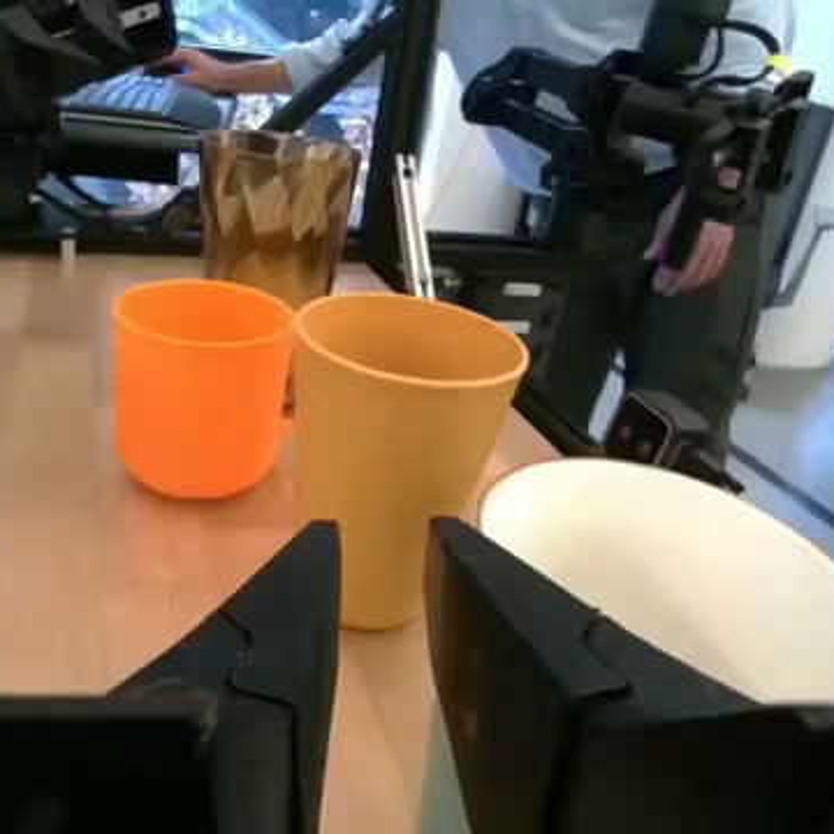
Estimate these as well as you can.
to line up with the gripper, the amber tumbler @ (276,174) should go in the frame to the right.
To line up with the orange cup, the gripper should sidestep left.
